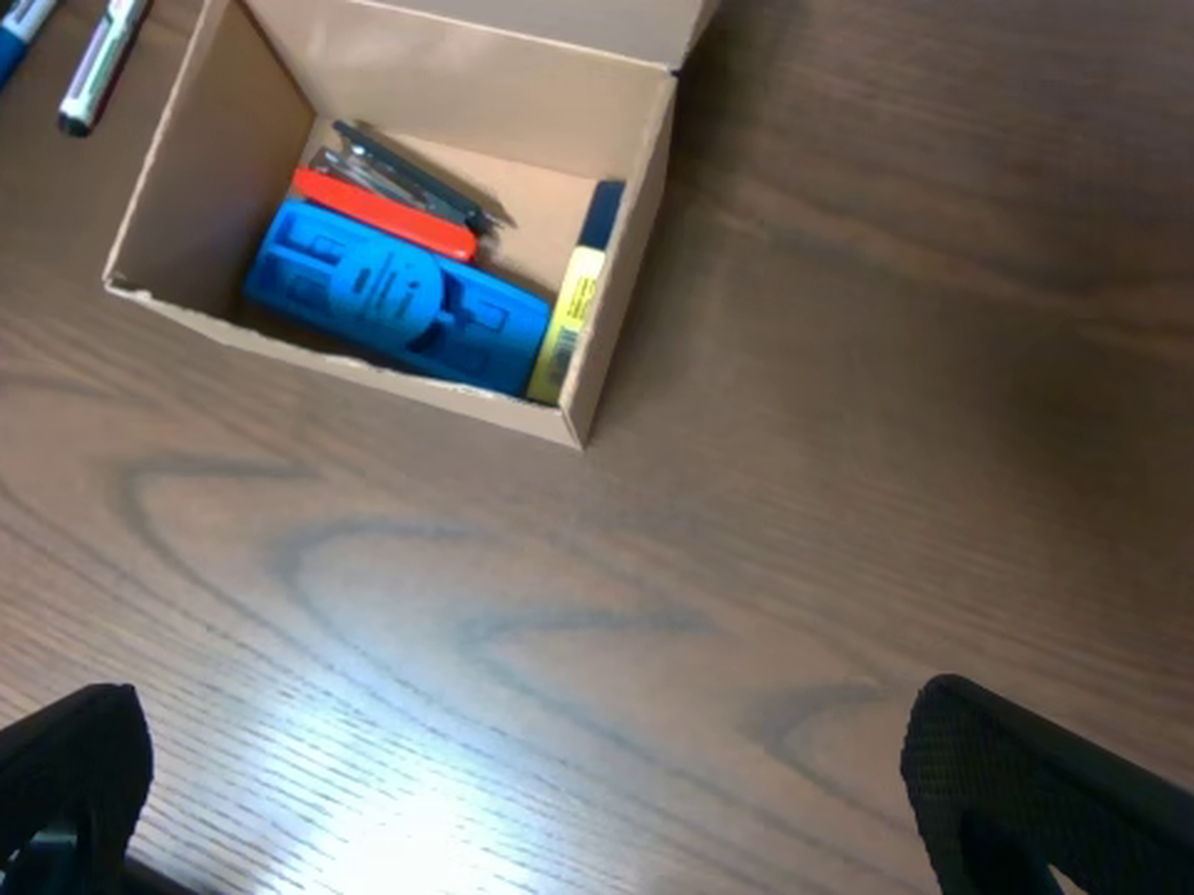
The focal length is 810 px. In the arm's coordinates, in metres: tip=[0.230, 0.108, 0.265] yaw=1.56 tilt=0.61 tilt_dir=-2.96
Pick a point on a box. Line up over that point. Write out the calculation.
Box: at (516, 88)
Where the gripper would land: (600, 625)
Offset right in the picture: about -0.029 m
Offset up in the picture: about 0.224 m
Picture right, in the arm's axes = (cos(yaw), sin(yaw)) = (cos(1.56), sin(1.56)) = (0.011, 1.000)
Picture up, in the arm's axes = (-sin(yaw), cos(yaw)) = (-1.000, 0.011)
Move = offset right * picture right + offset up * picture up = -0.029 * (0.011, 1.000) + 0.224 * (-1.000, 0.011) = (-0.224, -0.027) m
New position = tip + move = (0.230, 0.108) + (-0.224, -0.027) = (0.006, 0.081) m
Distance to move = sqrt((-0.224)^2 + (-0.027)^2) = 0.226 m
Already lined up (within 0.02 m)? 0.226 >= 0.02, so no
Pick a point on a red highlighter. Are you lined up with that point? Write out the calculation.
Red highlighter: at (371, 210)
Where the gripper would land: (600, 625)
Offset right in the picture: about -0.104 m
Offset up in the picture: about 0.193 m
Picture right, in the arm's axes = (cos(yaw), sin(yaw)) = (cos(1.56), sin(1.56)) = (0.011, 1.000)
Picture up, in the arm's axes = (-sin(yaw), cos(yaw)) = (-1.000, 0.011)
Move = offset right * picture right + offset up * picture up = -0.104 * (0.011, 1.000) + 0.193 * (-1.000, 0.011) = (-0.194, -0.102) m
New position = tip + move = (0.230, 0.108) + (-0.194, -0.102) = (0.036, 0.006) m
Distance to move = sqrt((-0.194)^2 + (-0.102)^2) = 0.219 m
Lined up (within 0.02 m)? 0.219 >= 0.02, so no
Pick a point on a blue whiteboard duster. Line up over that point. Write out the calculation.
Blue whiteboard duster: at (339, 274)
Where the gripper would land: (600, 625)
Offset right in the picture: about -0.117 m
Offset up in the picture: about 0.161 m
Picture right, in the arm's axes = (cos(yaw), sin(yaw)) = (cos(1.56), sin(1.56)) = (0.011, 1.000)
Picture up, in the arm's axes = (-sin(yaw), cos(yaw)) = (-1.000, 0.011)
Move = offset right * picture right + offset up * picture up = -0.117 * (0.011, 1.000) + 0.161 * (-1.000, 0.011) = (-0.162, -0.115) m
New position = tip + move = (0.230, 0.108) + (-0.162, -0.115) = (0.068, -0.007) m
Distance to move = sqrt((-0.162)^2 + (-0.115)^2) = 0.199 m
Already lined up (within 0.02 m)? 0.199 >= 0.02, so no
